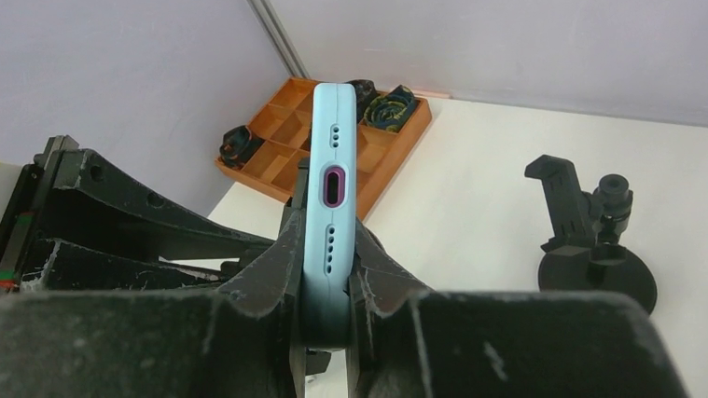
Prompt: Tell me the actual length of the phone.
A: 23 centimeters B: 13 centimeters C: 7 centimeters
Response: C: 7 centimeters

Prompt: Which is further into the scene, the phone or the wooden tray?
A: the phone B: the wooden tray
Response: B: the wooden tray

Prompt: Not the pixel distance, the real one: how far is the wooden tray at (x=279, y=123) from the phone at (x=328, y=255)?
A: 76 centimeters B: 162 centimeters
Response: A: 76 centimeters

